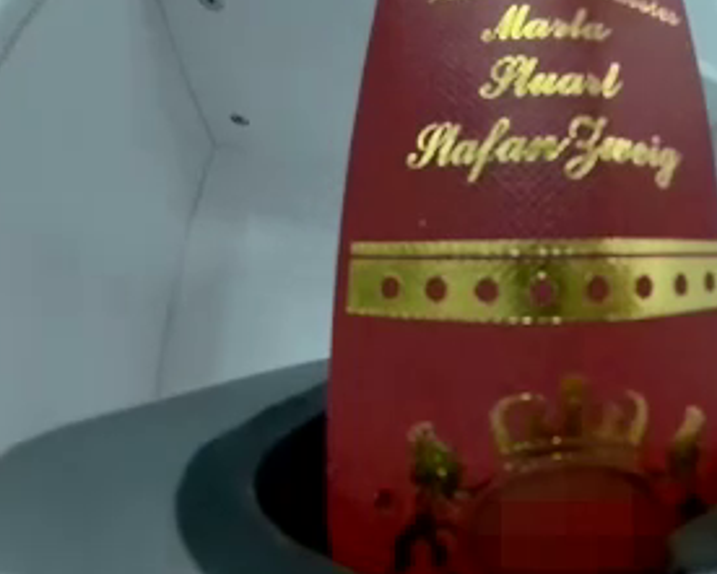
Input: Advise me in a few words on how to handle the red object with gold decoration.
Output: Grip it gently by its sides.
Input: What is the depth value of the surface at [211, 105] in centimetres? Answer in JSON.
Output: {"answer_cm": 28.8}
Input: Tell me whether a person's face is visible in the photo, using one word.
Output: No
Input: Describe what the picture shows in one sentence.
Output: A dark red book spine with gold lettering and a gold crown design stands upright close to the camera, with a dark grey curved part in front of pale walls.
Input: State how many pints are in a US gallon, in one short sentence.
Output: There are eight pints in a US gallon.
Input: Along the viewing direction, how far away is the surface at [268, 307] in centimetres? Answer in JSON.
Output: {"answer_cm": 35.3}
